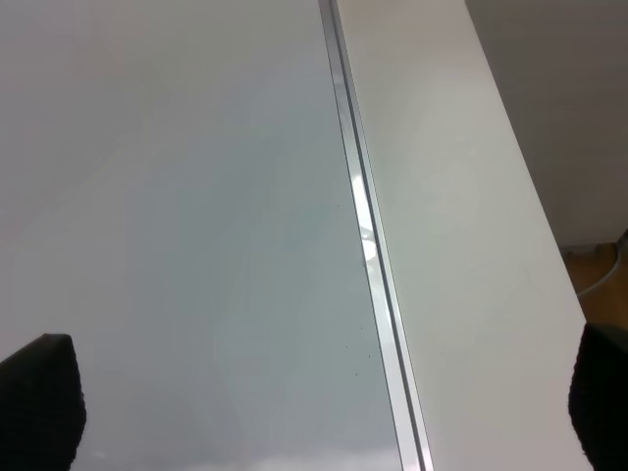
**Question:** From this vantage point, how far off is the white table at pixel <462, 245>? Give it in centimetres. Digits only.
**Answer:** 43.9

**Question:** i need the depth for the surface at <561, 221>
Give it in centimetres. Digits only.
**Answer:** 141.1

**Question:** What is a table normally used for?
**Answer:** It is normally used for putting things on or working at.

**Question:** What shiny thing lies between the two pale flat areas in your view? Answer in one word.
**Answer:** Strip

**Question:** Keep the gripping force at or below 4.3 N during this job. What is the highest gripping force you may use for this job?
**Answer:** The highest gripping force allowed is 4.3 N.

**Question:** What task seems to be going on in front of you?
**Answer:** No clear task is visible, as your open gripper is just facing a bare pale surface.

